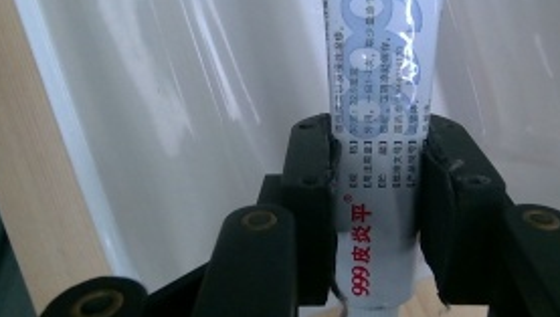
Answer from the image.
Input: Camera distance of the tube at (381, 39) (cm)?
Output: Its depth is about 8.1 centimetres.
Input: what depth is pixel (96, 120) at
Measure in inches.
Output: Its depth is about 10.9 inches.
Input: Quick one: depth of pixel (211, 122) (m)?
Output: 0.268 metres.
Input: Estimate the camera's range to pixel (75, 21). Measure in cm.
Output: Approximately 27.1 centimetres.
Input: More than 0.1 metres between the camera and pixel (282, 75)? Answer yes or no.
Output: Yes.
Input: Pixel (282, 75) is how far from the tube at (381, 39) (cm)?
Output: My estimate is 17.9 centimetres.
